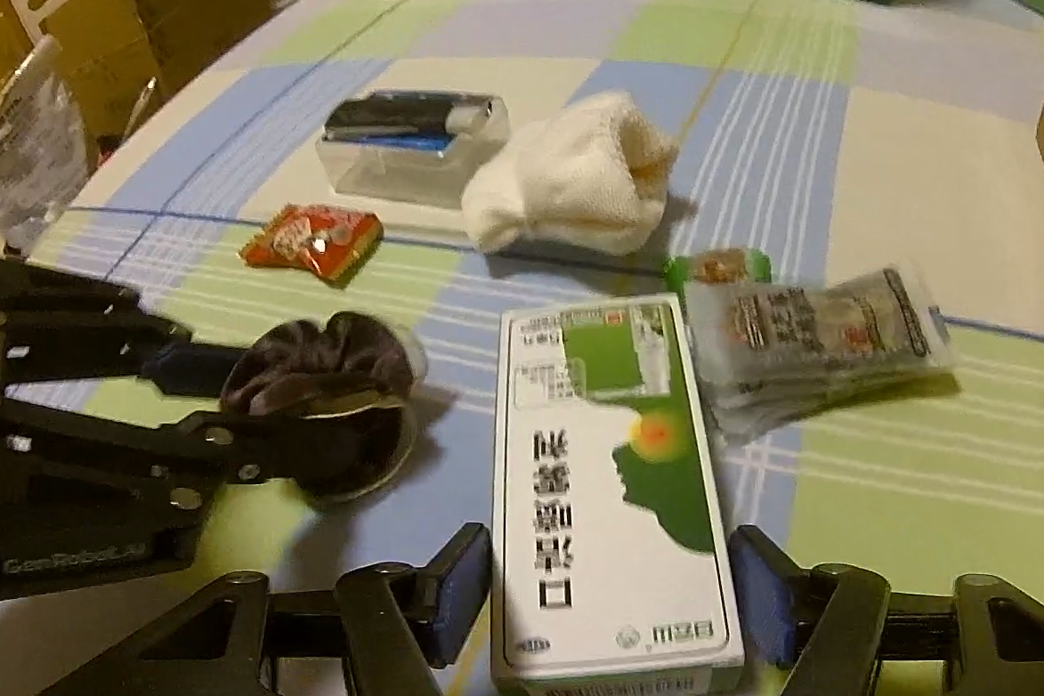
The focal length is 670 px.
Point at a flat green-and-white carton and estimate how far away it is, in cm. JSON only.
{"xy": [612, 476], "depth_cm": 14.5}
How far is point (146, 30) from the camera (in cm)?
77.9
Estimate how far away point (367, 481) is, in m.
0.194
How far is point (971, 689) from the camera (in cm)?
5.9
